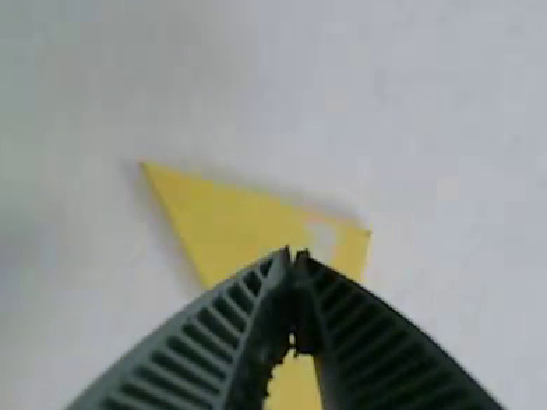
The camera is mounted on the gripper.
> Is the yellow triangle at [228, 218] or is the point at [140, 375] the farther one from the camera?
The yellow triangle at [228, 218].
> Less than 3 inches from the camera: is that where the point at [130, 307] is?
No.
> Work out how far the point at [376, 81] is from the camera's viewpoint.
Around 7.8 inches.
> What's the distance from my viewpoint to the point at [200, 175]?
Around 7.5 inches.
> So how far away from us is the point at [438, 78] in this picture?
Around 7.9 inches.
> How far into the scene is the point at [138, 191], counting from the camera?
Around 7.4 inches.
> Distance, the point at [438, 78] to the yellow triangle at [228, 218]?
Around 3.2 inches.
